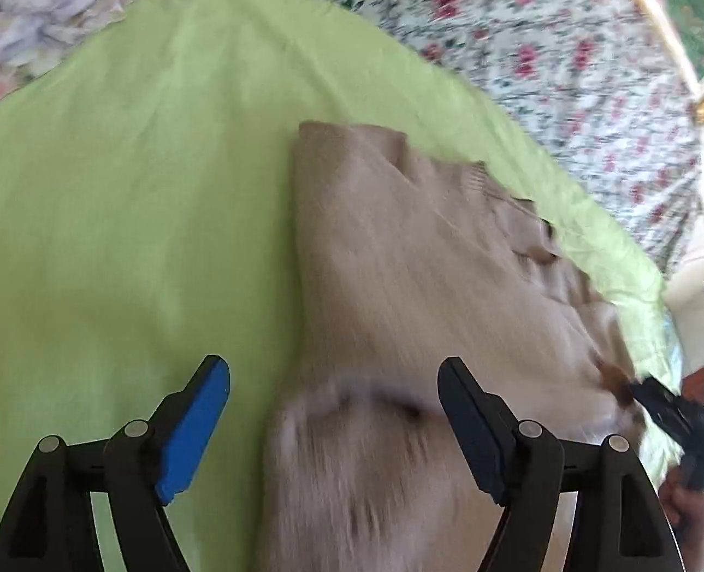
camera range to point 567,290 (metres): 0.346
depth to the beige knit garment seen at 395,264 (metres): 0.180
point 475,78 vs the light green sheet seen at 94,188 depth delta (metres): 0.244
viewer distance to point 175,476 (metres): 0.061
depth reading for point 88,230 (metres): 0.119
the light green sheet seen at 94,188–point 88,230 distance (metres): 0.026
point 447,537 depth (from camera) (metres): 0.126
